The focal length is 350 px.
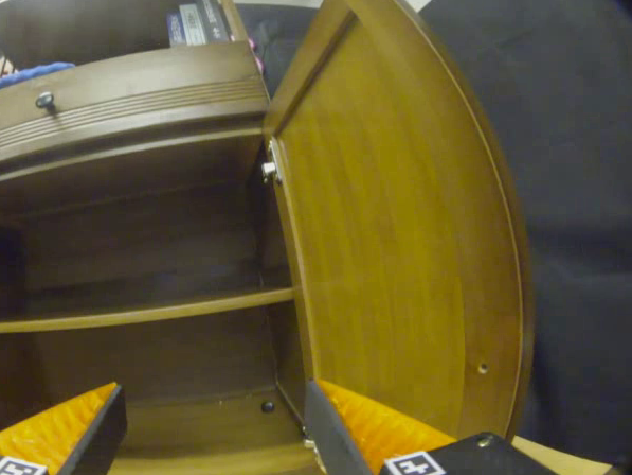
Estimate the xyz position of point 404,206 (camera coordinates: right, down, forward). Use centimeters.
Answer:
(5.1, -2.0, 18.8)

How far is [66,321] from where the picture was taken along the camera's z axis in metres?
0.287

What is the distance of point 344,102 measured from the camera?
0.219m

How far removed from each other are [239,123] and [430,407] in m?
0.368

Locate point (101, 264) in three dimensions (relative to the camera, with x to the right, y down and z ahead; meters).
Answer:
(-0.442, 0.064, 0.601)

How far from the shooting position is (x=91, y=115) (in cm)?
31.6

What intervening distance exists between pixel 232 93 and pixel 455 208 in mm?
327

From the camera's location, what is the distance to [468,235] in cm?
14.2

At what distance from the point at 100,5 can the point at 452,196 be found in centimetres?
89.3

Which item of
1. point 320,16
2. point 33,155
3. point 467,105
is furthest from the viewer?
point 33,155

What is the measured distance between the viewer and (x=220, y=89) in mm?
367

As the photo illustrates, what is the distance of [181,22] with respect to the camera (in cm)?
51.6

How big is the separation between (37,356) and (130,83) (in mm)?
707

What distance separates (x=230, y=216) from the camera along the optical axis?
0.699 m

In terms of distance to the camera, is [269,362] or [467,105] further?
[269,362]

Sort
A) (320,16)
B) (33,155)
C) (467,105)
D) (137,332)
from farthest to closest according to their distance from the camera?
(137,332)
(33,155)
(320,16)
(467,105)

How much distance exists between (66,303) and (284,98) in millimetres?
649

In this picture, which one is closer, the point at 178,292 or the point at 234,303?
the point at 234,303

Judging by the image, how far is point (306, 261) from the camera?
360 mm

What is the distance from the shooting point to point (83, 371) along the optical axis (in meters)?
0.587

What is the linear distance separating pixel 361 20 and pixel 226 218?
58.6 cm

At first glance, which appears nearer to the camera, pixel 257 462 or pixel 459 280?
pixel 459 280

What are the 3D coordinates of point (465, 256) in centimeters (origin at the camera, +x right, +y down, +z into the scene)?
(6.9, 0.9, 14.6)
